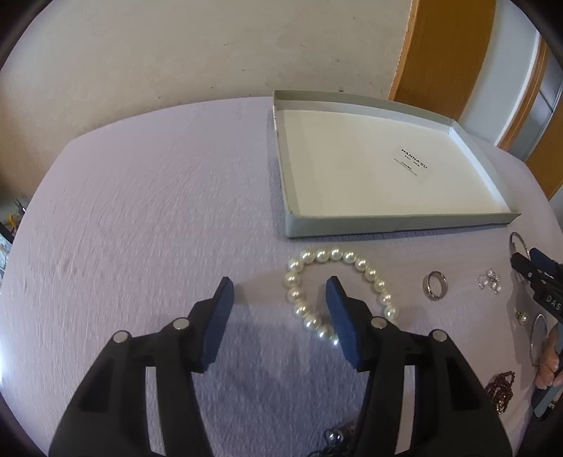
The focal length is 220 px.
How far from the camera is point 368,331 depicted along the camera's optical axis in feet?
0.24

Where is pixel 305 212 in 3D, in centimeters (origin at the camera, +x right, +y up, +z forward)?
(1.8, 1.3, 15.6)

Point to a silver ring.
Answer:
(435, 284)

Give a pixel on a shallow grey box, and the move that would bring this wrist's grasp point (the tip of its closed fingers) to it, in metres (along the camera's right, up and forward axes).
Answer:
(352, 227), offset (0.047, 0.037, 0.004)

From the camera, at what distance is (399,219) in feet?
0.42

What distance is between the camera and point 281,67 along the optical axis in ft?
0.79

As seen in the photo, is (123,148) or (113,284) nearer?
(113,284)

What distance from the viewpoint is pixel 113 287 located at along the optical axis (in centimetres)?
12.0

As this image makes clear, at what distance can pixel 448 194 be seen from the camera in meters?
0.18

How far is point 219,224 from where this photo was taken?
15.0cm

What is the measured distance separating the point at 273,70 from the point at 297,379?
13.50 inches

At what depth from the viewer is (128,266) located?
0.426 ft

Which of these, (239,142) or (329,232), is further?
(239,142)

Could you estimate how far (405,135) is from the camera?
22.5 cm

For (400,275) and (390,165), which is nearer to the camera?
(400,275)

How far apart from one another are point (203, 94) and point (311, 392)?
14.56 inches

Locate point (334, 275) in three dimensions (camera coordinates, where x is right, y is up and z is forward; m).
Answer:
(0.034, -0.029, 0.133)

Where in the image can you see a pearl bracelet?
(318, 274)

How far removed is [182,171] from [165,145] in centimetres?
6.0

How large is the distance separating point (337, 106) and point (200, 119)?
17.4 cm

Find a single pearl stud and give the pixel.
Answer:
(523, 316)
